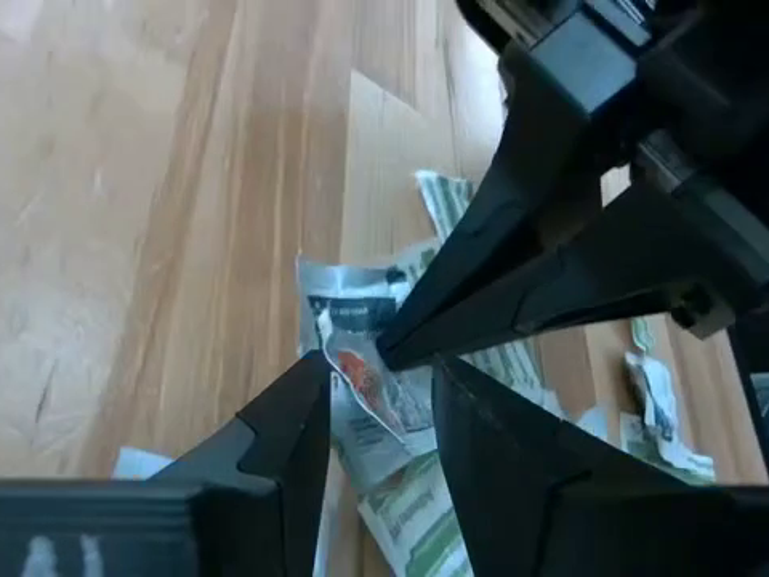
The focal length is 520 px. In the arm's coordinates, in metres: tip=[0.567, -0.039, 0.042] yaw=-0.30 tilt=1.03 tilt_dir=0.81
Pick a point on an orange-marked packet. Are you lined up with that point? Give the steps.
Orange-marked packet: at (362, 385)
Spot straight below the gripper: (337, 405)
Gap right in the image ≈ 0.008 m
Gap up in the image ≈ 0.007 m
Image right, in the arm's axes = (cos(yaw), sin(yaw)) = (cos(-0.30), sin(-0.30)) = (0.955, -0.296)
Image up, in the arm's axes = (-sin(yaw), cos(yaw)) = (0.296, 0.955)
Move = gap right × image right + gap up × image up = 0.008 × (0.955, -0.296) + 0.007 × (0.296, 0.955) = (0.010, 0.004) m
New position = tip + move = (0.567, -0.039) + (0.010, 0.004) = (0.577, -0.035) m
Length of the move = √(0.010² + 0.004²) = 0.011 m
Lined up (within 0.02 m)? 0.011 < 0.02, so yes
